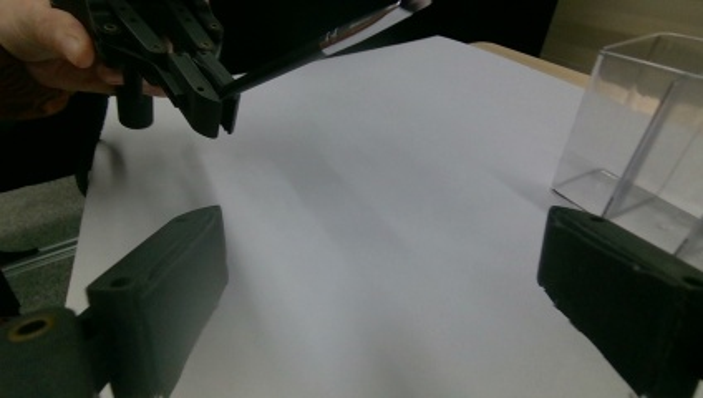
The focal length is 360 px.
Measured from the camera, the stick at column 307, row 53 is 0.123 metres away.
Pixel column 425, row 72 has a depth from the camera of 0.466 metres.
Checking pixel column 176, row 251 against pixel column 476, row 165, the one with less depth is pixel column 176, row 251.
From the viewpoint of this photo, pixel column 360, row 299 is 0.199 metres away.
Looking through the camera, pixel column 632, row 73 is about 0.190 metres away.
The distance from the camera to pixel column 664, row 29 comes out to 1.158 metres.
